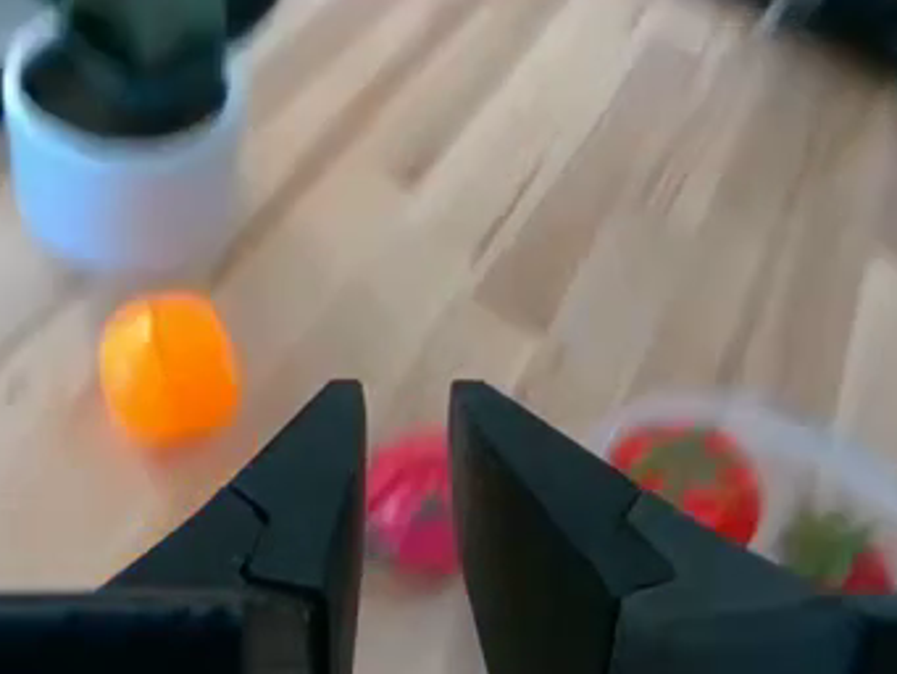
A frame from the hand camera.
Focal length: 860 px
Input: Length of the straight line joining the orange toy fruit near x=164, y=351 and the red tomato near x=685, y=462? Reply in plain English.
Output: The Euclidean distance from the orange toy fruit near x=164, y=351 to the red tomato near x=685, y=462 measures 19.1 cm.
Input: How far back from the lens is the orange toy fruit? Reply in plain English.
Output: The distance between the lens and the orange toy fruit is 30.7 cm.
Input: Jaw opening for the orange toy fruit? Reply in plain English.
Output: The orange toy fruit has a width of 4.8 cm.
Input: How far does the red tomato near x=685, y=462 lie from the point of view of this shot? Reply in plain English.
Output: The photo places the red tomato near x=685, y=462 at a depth of 30.3 cm.
